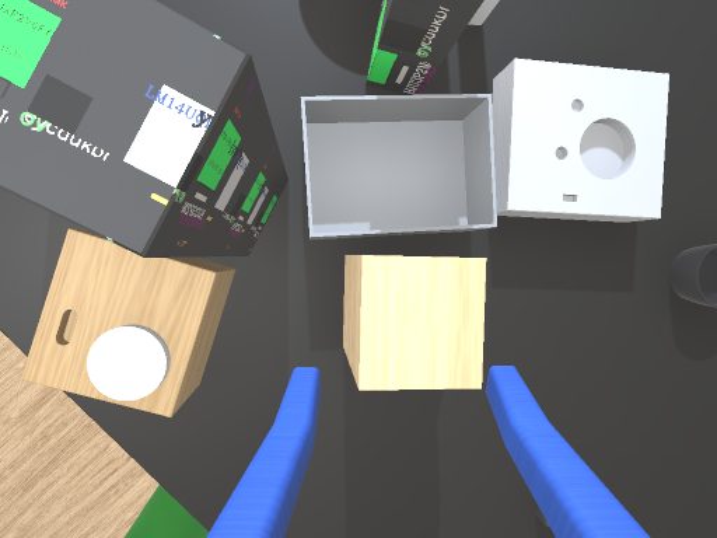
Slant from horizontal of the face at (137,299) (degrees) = 0
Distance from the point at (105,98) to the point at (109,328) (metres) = 0.146
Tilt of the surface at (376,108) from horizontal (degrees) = 90
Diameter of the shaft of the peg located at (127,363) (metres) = 0.037
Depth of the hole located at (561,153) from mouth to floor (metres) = 0.006
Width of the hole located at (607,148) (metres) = 0.039
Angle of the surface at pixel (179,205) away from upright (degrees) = 1
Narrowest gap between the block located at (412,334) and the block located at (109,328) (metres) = 0.071
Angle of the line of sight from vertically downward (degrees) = 7
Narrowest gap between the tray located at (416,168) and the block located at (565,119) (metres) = 0.013
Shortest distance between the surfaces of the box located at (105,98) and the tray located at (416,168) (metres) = 0.011
